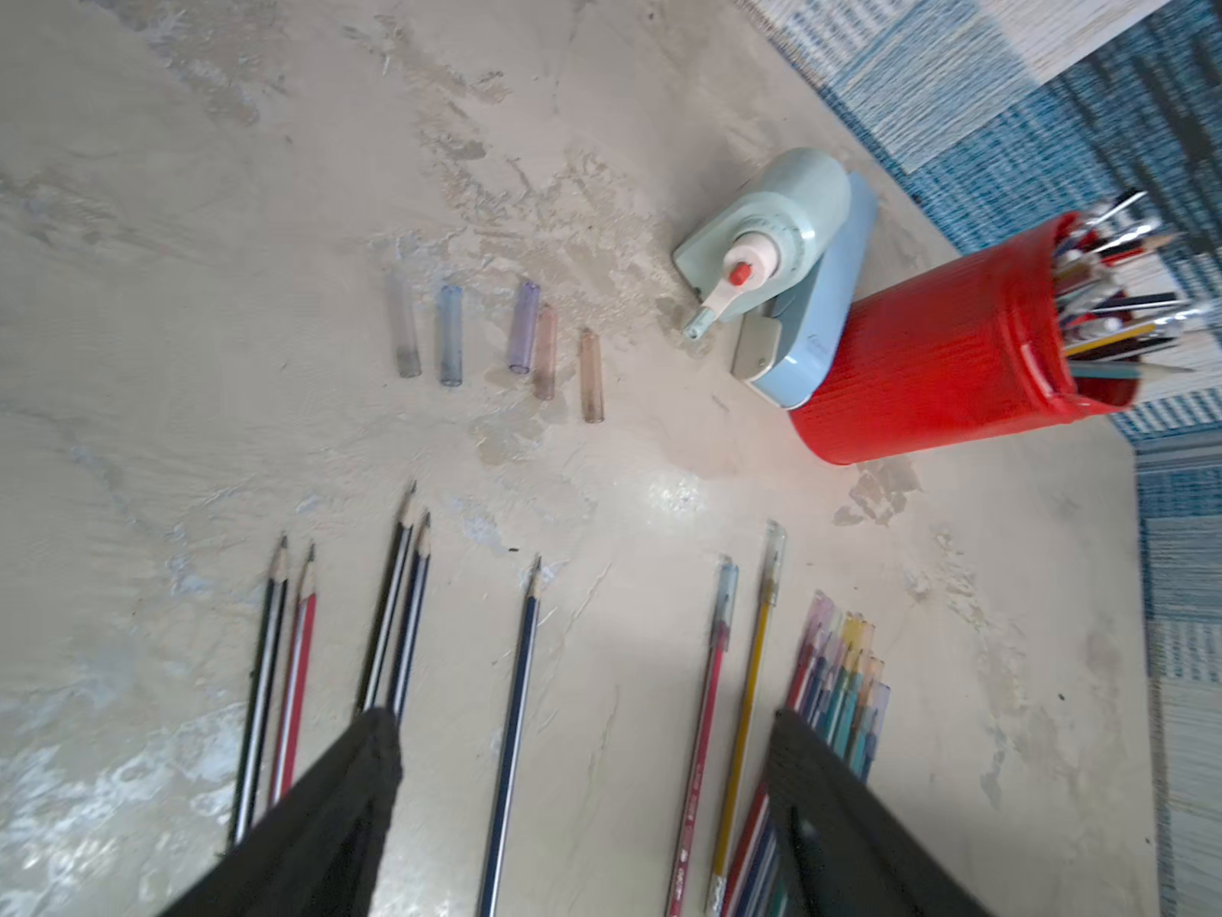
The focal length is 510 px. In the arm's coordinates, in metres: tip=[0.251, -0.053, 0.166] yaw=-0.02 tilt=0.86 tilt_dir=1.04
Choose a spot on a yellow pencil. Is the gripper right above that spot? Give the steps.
Yellow pencil: pixel (776, 529)
Where the gripper would land: (419, 653)
Error right in the picture: about 0.216 m
Error up in the picture: about 0.057 m
Picture right, in the arm's axes = (cos(yaw), sin(yaw)) = (cos(-0.02), sin(-0.02)) = (1.000, -0.020)
Picture up, in the arm's axes = (-sin(yaw), cos(yaw)) = (0.020, 1.000)
Move = error right * picture right + error up * picture up = 0.216 * (1.000, -0.020) + 0.057 * (0.020, 1.000) = (0.217, 0.053) m
Goal = tip + move = (0.251, -0.053) + (0.217, 0.053) = (0.468, 0.000) m
Length of the move = sqrt(0.217^2 + 0.053^2) = 0.223 m
Lined up (within 0.02 m)? 0.223 >= 0.02, so no
